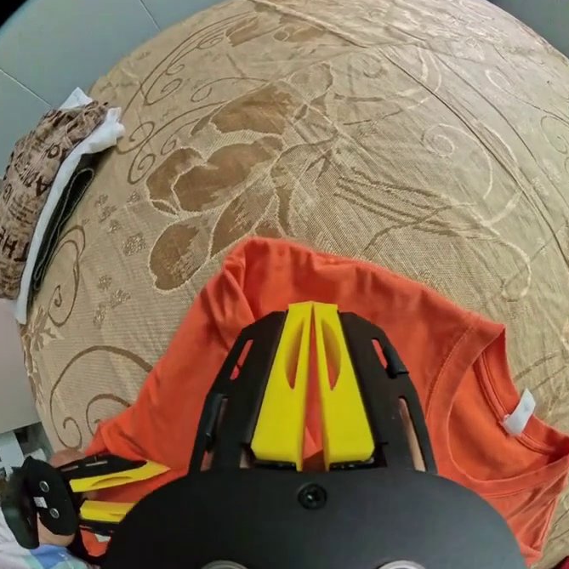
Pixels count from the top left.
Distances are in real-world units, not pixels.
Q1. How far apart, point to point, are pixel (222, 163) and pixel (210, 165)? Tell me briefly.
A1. They're about 1.6 centimeters apart.

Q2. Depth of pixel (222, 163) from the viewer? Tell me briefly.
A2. Looks like 26.6 centimeters.

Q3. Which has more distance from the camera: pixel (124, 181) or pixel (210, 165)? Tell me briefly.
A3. My answer is pixel (124, 181).

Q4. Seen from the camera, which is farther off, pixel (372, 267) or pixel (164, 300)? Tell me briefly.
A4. I'd go with pixel (164, 300).

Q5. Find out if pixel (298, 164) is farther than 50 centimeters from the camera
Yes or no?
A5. no

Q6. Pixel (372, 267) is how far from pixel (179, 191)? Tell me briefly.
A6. Approximately 24.5 centimeters.

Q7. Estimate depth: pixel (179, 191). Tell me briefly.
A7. 27.5 centimeters from the camera.

